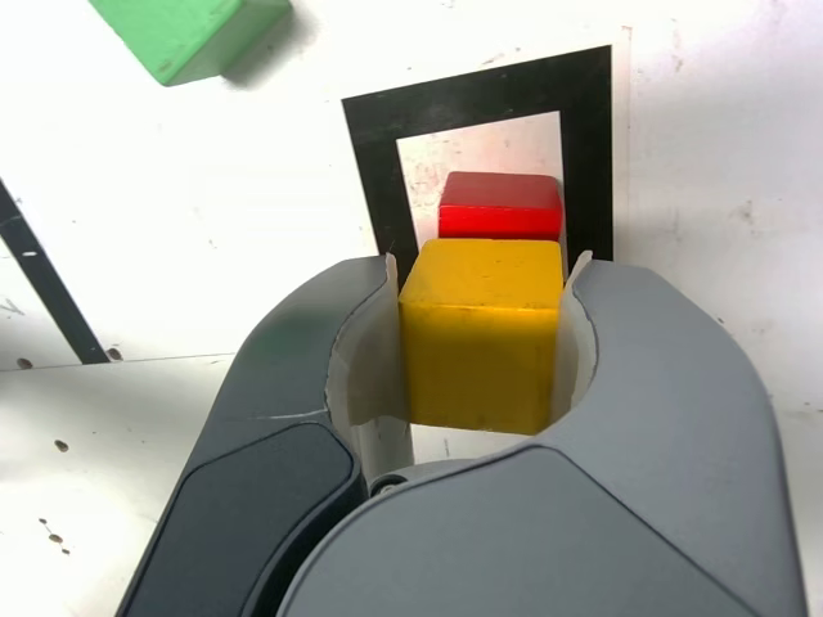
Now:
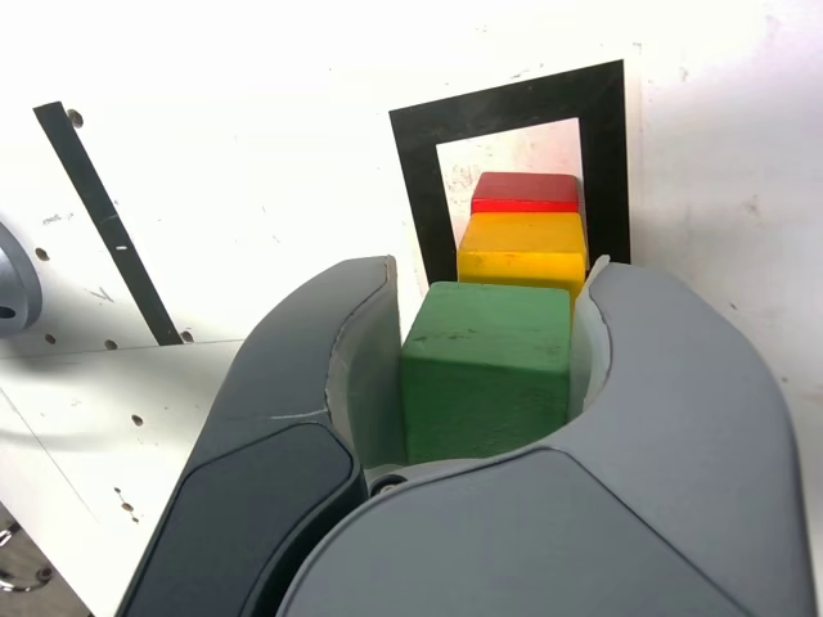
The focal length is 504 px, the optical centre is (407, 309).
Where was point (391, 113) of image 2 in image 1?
[344, 102]
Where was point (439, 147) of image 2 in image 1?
[400, 142]
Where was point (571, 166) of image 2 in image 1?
[550, 166]
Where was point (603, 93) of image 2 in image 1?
[588, 83]
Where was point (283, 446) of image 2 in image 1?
on the gripper
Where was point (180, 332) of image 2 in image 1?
[106, 349]
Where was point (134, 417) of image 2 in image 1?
[57, 442]
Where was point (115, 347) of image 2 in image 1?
[29, 366]
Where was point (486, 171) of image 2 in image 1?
[455, 171]
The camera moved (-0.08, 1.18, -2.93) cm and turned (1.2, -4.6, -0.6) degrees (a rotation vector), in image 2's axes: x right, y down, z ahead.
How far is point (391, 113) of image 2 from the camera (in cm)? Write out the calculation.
In image 1: (344, 102)
Lens distortion: small
With the camera's turn undone = (344, 102) rotated by (-1.2, 4.6, 0.6) degrees = (387, 115)
Disparity in x = 387 − 391 = -4 px, too small to triangulate
Estimated depth ≈ 22.4 cm
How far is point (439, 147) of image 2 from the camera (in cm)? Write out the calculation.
In image 1: (400, 142)
Lens distortion: small
With the camera's turn undone = (400, 142) rotated by (-1.2, 4.6, 0.6) degrees = (442, 153)
Disparity in y = 153 − 147 = 6 px, too small to triangulate
Estimated depth ≈ 22.7 cm
